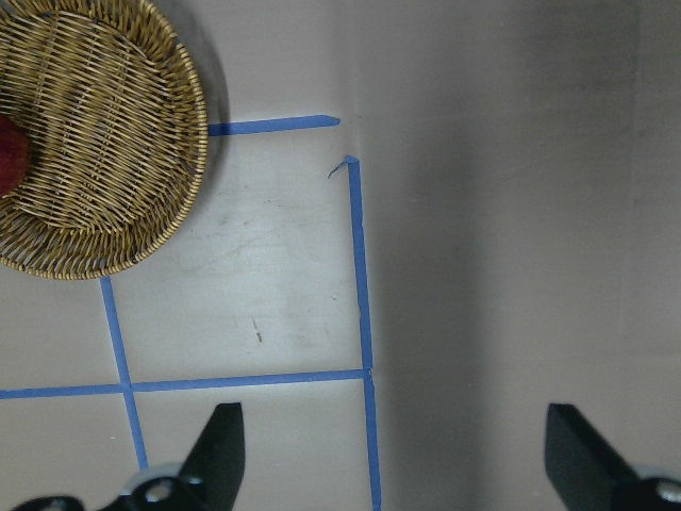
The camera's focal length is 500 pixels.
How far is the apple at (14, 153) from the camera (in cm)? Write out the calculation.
Physical span ≈ 5.4 cm
Edge pixels: (14, 122), (14, 188)
Apparent span = 188 - 122 = 66 px
Distance from the camera = focal length · physical span / apparent span = 500 · 5.4 / 66 = 40.9 cm
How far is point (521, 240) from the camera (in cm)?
44.9
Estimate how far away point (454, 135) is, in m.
0.42
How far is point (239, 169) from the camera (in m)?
0.44
